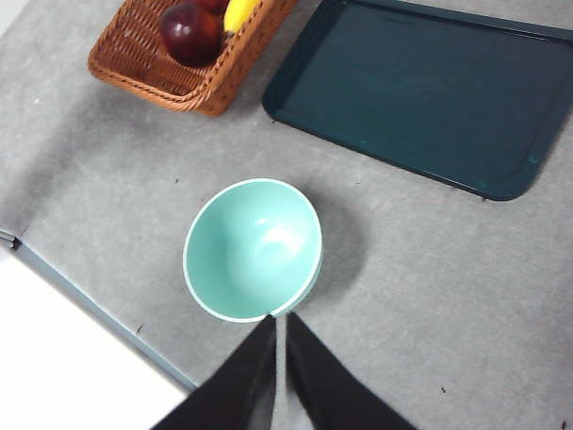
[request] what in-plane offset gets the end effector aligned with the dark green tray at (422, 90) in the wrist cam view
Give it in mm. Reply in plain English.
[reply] 131 millimetres right and 46 millimetres up should do it.
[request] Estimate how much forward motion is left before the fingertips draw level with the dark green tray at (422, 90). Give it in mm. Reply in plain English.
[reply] 304 millimetres from the fingertips.
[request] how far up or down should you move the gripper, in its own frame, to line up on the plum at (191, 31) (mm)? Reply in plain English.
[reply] For the arm to point straight at the plum at (191, 31), its up/down shift in the end effector's frame is 100 millimetres up.
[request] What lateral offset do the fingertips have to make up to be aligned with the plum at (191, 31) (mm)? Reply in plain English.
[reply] Looks like 93 millimetres left.
